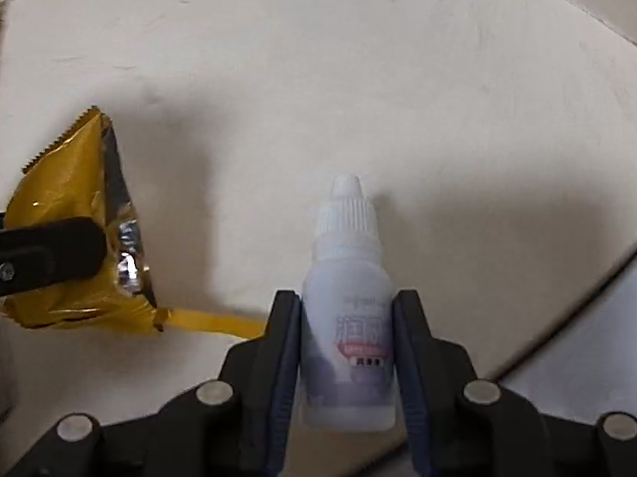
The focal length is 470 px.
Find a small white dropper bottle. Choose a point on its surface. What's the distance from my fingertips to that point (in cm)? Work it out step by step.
Where the fingertips would meet: at (350, 308), depth: about 12.9 cm
Small white dropper bottle: at (348, 329), depth: about 10.7 cm
Ahead = object depth - fingertip depth = 10.7 - 12.9 = -2.2 cm
Right of the fingertips: about -0.1 cm
Down from the fingertips: about -0.1 cm
Total distance = sqrt(ahead^2 + right^2 + down^2) = sqrt((-2.2)^2 + (-0.1)^2 + (-0.1)^2) = 2.2 cm
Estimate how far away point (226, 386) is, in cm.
7.8
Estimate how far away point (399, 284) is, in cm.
16.3
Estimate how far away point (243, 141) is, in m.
0.213
